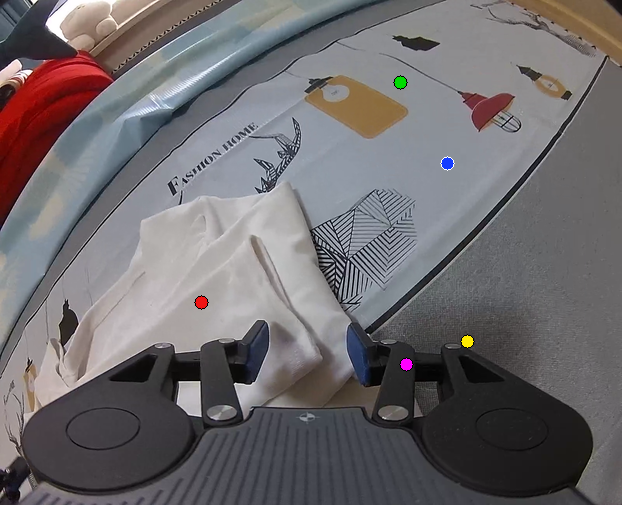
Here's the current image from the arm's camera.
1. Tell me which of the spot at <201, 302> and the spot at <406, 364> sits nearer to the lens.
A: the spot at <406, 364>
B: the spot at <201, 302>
A: the spot at <406, 364>
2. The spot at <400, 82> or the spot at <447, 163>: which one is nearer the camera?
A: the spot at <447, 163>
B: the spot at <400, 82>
A: the spot at <447, 163>
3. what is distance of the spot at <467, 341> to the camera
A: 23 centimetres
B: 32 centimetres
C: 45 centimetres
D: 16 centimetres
D: 16 centimetres
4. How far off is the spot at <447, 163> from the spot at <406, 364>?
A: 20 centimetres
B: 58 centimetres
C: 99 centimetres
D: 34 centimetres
A: 20 centimetres
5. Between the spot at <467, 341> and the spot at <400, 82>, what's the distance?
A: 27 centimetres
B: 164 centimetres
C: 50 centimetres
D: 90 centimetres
A: 27 centimetres
